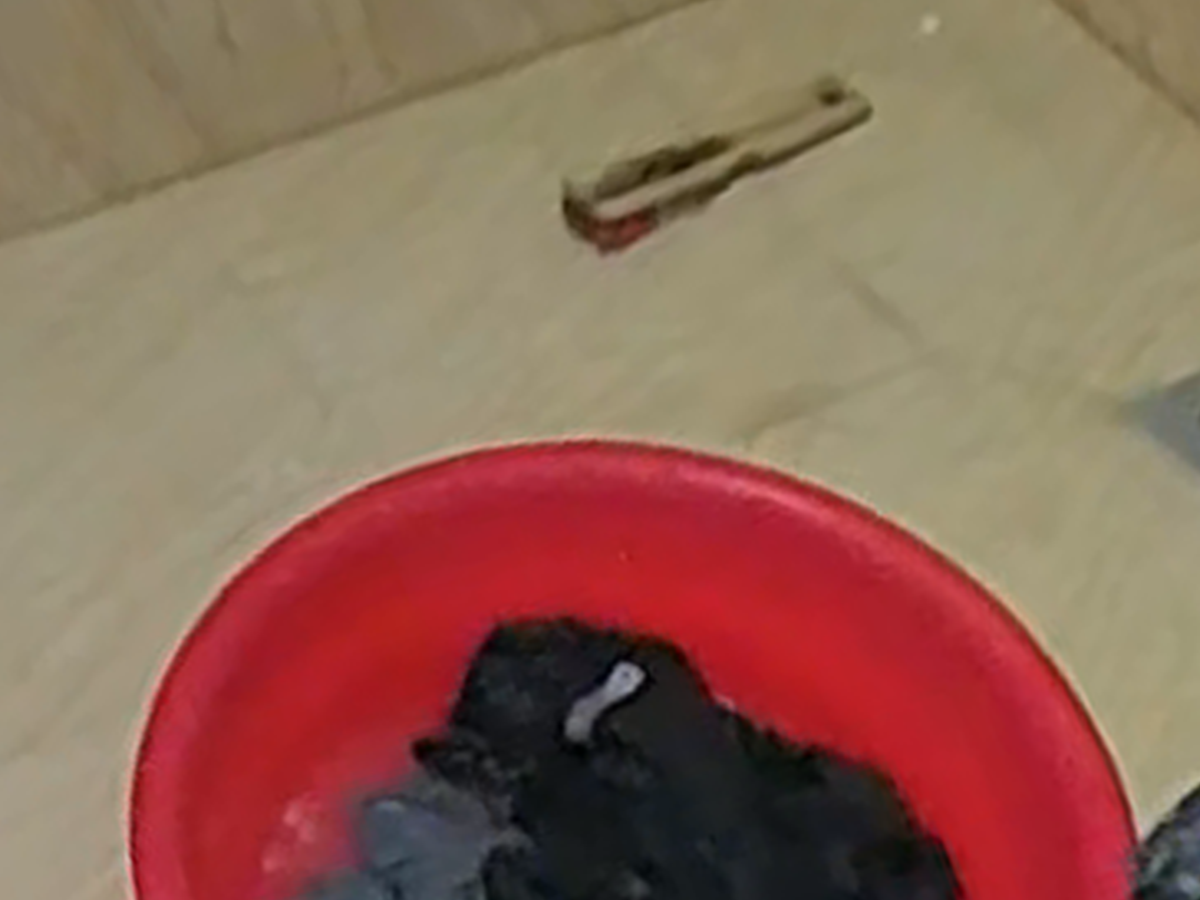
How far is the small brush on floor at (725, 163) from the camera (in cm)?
128.5
